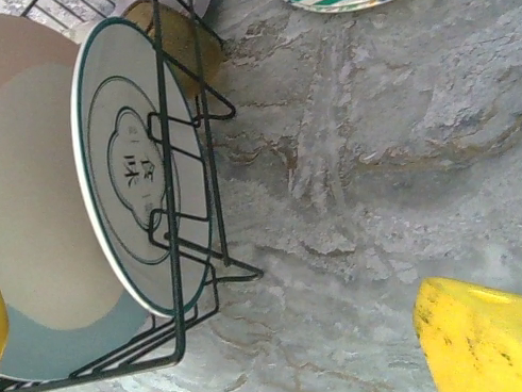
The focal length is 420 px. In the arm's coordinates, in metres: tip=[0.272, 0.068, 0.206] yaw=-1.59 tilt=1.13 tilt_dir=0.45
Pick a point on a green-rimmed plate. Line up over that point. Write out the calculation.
Green-rimmed plate: pixel (135, 177)
Going straight down, the gripper lands at: (465, 334)
Gap right in the image ≈ -0.140 m
Gap up in the image ≈ 0.099 m
Image right, in the arm's axes = (cos(yaw), sin(yaw)) = (cos(-1.59), sin(-1.59)) = (-0.019, -1.000)
Image up, in the arm's axes = (-sin(yaw), cos(yaw)) = (1.000, -0.019)
Move = gap right × image right + gap up × image up = -0.140 × (-0.019, -1.000) + 0.099 × (1.000, -0.019) = (0.102, 0.138) m
Goal = tip + move = (0.272, 0.068) + (0.102, 0.138) = (0.374, 0.206) m
Length of the move = √(0.102² + 0.138²) = 0.172 m
Lined up before moving (within 0.02 m)? 0.172 ≥ 0.02, so no
